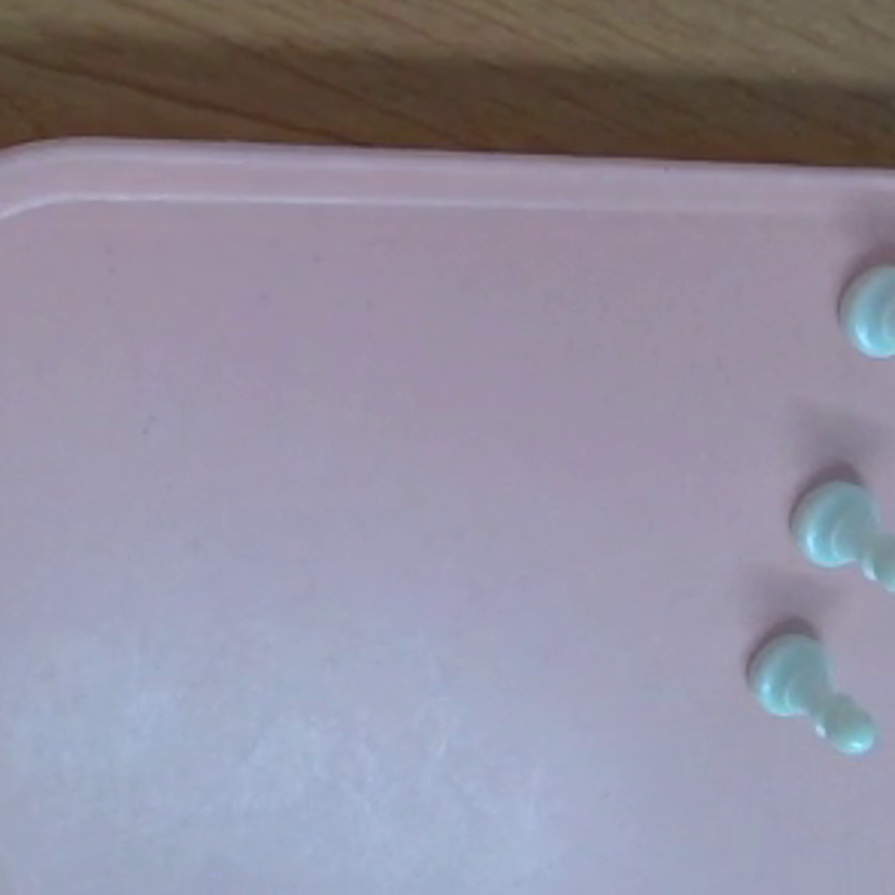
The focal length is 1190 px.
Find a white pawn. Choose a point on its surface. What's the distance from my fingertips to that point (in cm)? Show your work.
Where the fingertips would meet: pixel (370, 770), depth ≈ 9.5 cm
White pawn: pixel (787, 672), depth ≈ 21.9 cm
Forward = object depth - fingertip depth = 21.9 - 9.5 = 12.4 cm
Right of the fingertips ≈ 7.8 cm
Down from the fingertips ≈ 2.6 cm
Total distance = sqrt(forward^2 + right^2 + down^2) = sqrt(12.4^2 + 7.8^2 + 2.6^2) = 14.9 cm
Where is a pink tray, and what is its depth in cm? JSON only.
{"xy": [317, 562], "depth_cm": 19.0}
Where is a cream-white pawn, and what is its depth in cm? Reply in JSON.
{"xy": [890, 314], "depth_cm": 20.0}
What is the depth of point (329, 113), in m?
0.171
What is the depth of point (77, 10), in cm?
15.7
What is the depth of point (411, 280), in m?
0.180
